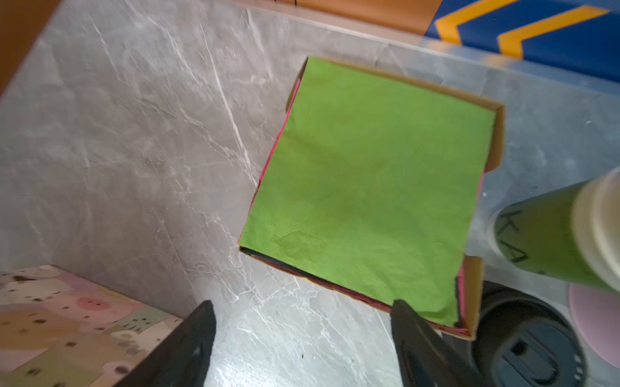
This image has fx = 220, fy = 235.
The green napkin at (365,202) — how wide is it in reality?
[A] 370 mm
[B] 204 mm
[C] 1226 mm
[D] 674 mm
Answer: [B]
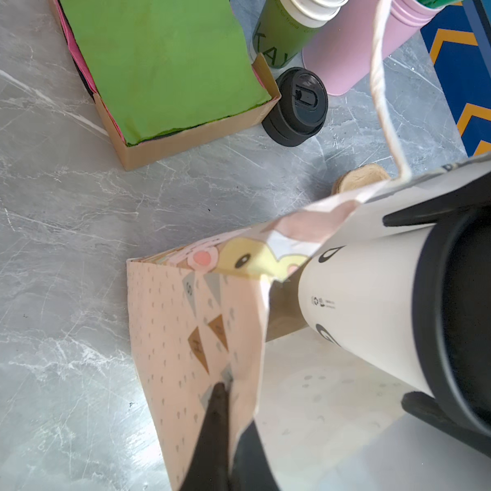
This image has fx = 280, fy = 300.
The black lid at (294,120) — how wide is it in reality?
[A] 69 mm
[B] 127 mm
Answer: [A]
